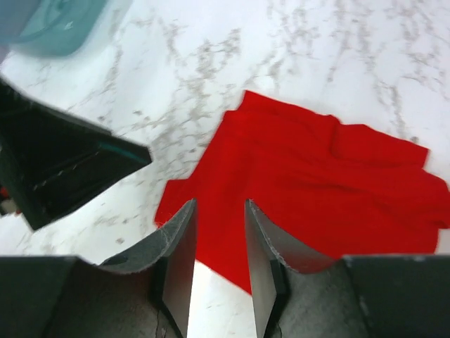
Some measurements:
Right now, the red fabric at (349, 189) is 18.4 centimeters from the gripper tips.
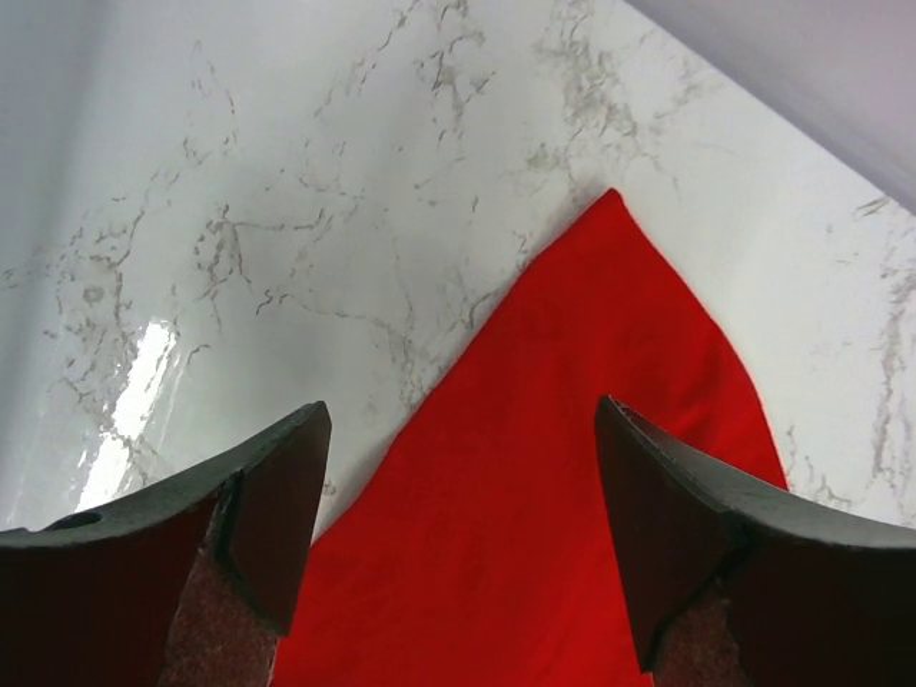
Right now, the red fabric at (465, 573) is 6.4 centimeters from the gripper tips.
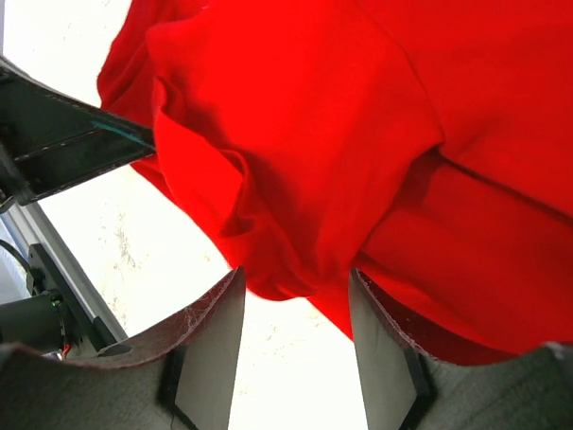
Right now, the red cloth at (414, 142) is 7.2 centimeters from the gripper tips.
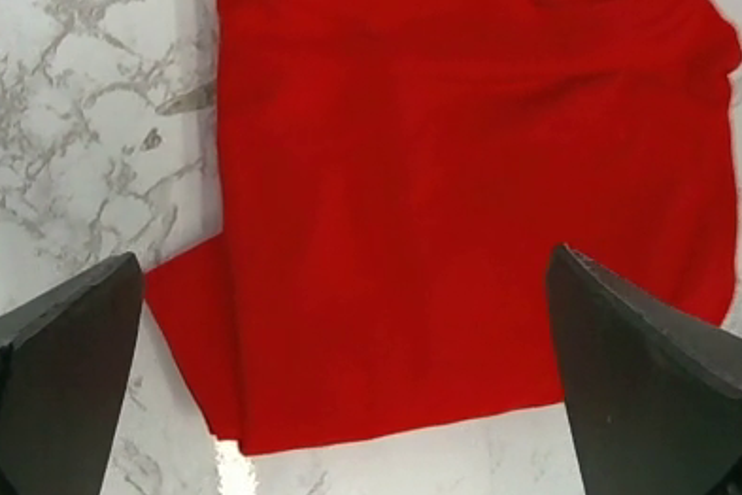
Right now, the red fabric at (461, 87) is 16.4 centimeters from the gripper tips.
